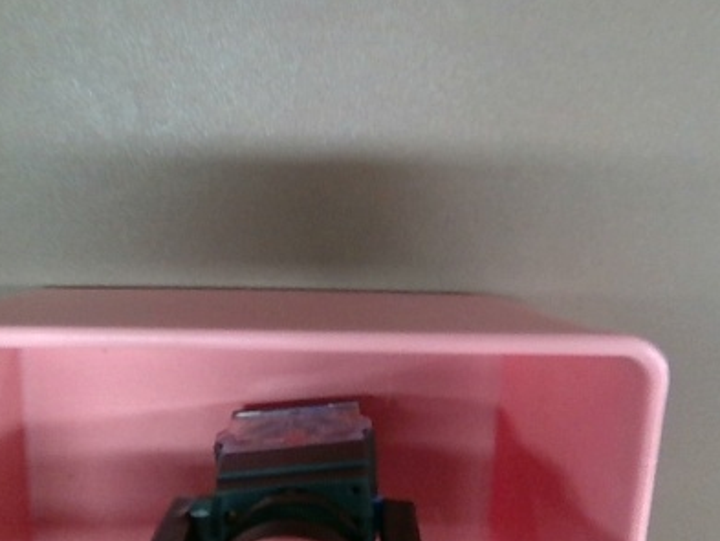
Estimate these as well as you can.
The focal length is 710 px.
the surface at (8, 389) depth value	6.7 inches
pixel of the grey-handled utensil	Not in frame
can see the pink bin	Yes
